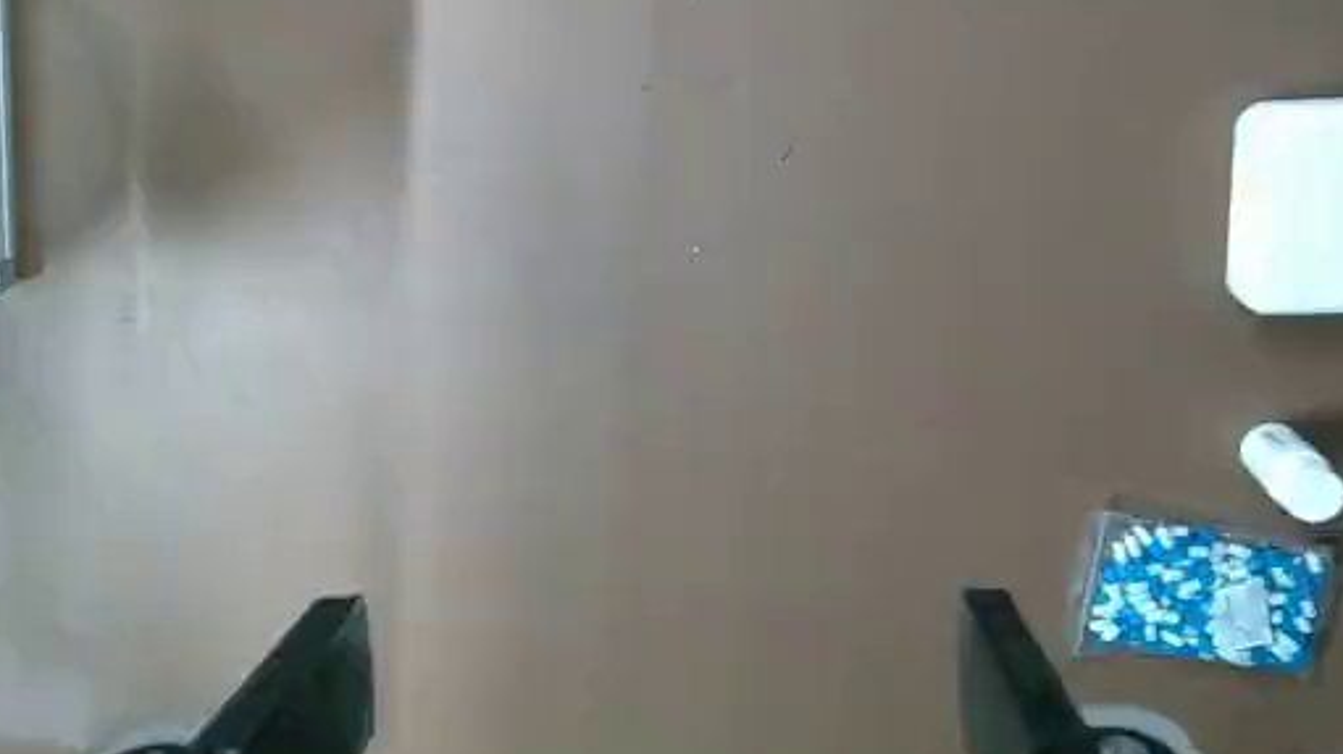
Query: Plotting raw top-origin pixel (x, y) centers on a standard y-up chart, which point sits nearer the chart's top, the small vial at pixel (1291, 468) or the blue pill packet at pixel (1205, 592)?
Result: the blue pill packet
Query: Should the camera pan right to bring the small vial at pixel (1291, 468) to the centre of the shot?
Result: yes
